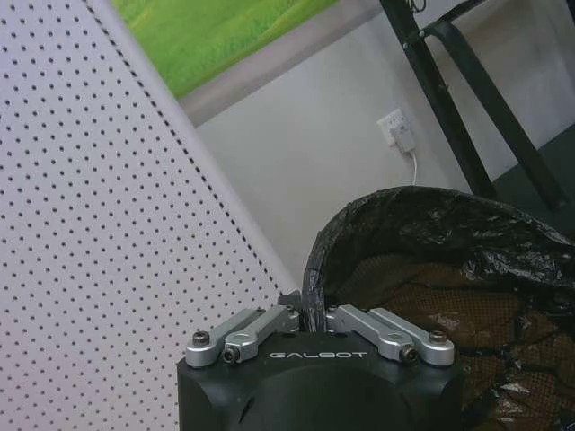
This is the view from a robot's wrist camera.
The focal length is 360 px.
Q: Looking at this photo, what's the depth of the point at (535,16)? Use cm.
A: Looking through the camera, the point at (535,16) is about 107.9 cm away.
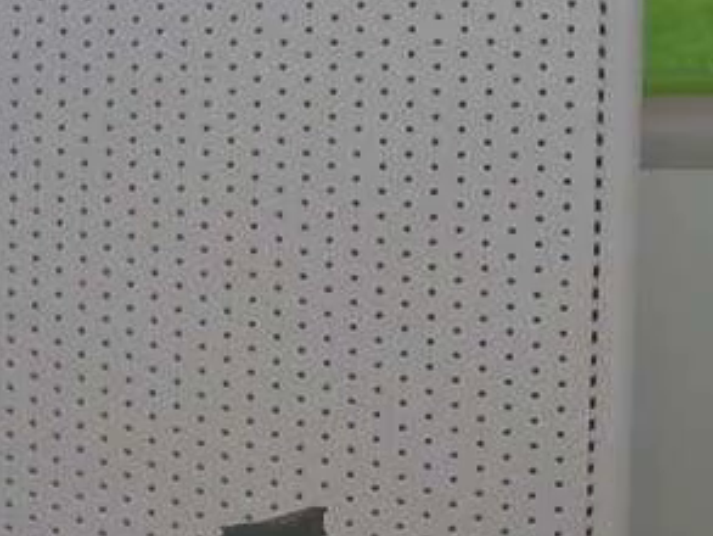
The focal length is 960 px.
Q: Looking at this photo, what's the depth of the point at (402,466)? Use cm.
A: Looking through the camera, the point at (402,466) is about 61.1 cm away.
